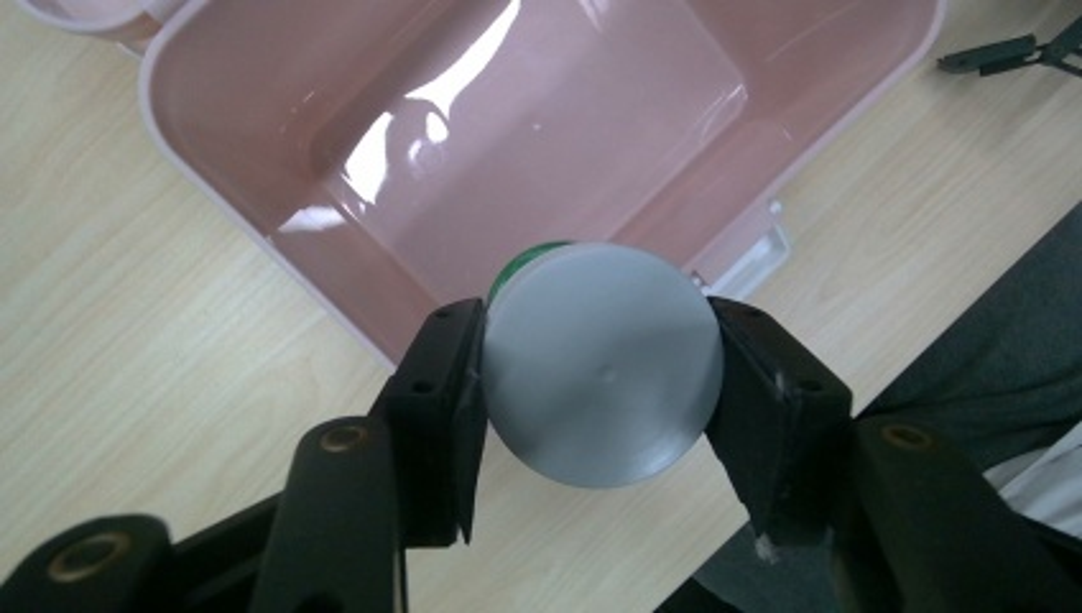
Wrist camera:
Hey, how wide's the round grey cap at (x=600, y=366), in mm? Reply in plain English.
A grasp on the round grey cap at (x=600, y=366) requires a jaw opening of about 40 mm.
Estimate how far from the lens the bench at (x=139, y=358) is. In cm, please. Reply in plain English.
Looking through the camera, the bench at (x=139, y=358) is about 28.5 cm away.
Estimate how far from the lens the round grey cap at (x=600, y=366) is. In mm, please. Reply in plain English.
The round grey cap at (x=600, y=366) has a depth from the camera of 90 mm.
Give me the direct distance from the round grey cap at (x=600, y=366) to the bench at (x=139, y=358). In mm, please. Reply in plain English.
The estimated distance from the bench at (x=139, y=358) to the round grey cap at (x=600, y=366) is 293 mm.
